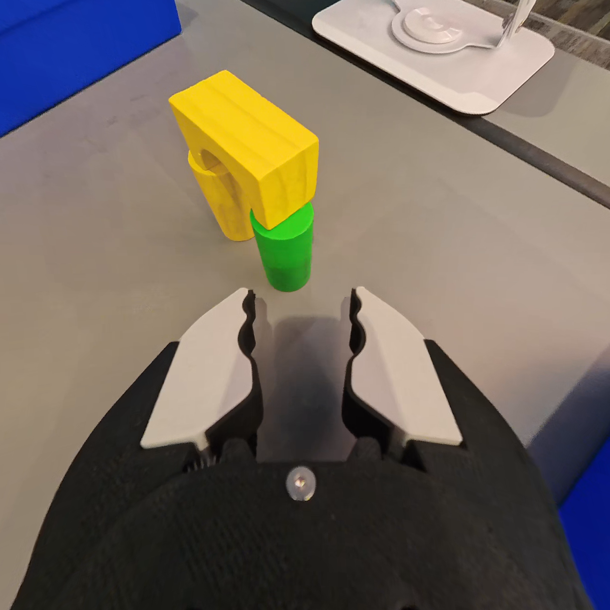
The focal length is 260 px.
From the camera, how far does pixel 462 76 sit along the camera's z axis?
25.2 cm

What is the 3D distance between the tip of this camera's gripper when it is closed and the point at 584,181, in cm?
25.9

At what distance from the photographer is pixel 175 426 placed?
2.54 inches

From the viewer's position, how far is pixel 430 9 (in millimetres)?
281

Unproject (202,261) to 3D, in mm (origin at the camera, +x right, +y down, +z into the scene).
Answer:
(-73, -31, 184)

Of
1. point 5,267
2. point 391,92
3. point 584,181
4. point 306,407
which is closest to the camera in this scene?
point 306,407

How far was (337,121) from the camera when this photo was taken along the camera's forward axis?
0.770ft

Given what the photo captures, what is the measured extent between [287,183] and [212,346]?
2.75 inches

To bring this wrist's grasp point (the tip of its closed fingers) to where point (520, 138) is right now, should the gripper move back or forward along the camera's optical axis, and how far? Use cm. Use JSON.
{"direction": "forward", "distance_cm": 8.2}

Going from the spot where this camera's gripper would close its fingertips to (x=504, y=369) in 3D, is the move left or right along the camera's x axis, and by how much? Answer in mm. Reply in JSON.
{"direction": "right", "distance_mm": 125}

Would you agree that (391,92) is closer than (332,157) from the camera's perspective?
No

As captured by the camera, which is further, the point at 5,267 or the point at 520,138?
the point at 520,138

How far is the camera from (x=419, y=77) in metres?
0.25

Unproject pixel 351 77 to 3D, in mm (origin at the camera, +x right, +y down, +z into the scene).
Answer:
(46, -228, 257)

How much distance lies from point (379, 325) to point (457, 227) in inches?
5.69

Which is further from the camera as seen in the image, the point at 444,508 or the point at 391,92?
the point at 391,92

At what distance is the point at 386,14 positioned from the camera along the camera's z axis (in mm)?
290

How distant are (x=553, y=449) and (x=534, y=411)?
2.0 cm

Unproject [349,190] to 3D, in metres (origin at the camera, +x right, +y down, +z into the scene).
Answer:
(0.036, -0.093, 0.207)

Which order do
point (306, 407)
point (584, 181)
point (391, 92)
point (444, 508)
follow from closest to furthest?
point (444, 508) < point (306, 407) < point (584, 181) < point (391, 92)

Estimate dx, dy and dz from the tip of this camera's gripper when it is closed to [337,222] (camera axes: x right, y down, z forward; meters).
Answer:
(0.027, -0.056, 0.050)

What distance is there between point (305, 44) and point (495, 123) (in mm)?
213

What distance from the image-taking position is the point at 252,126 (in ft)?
0.33

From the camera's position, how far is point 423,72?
254 millimetres

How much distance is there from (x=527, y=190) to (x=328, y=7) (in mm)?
306

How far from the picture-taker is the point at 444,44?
263 millimetres

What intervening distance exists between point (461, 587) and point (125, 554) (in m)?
0.05
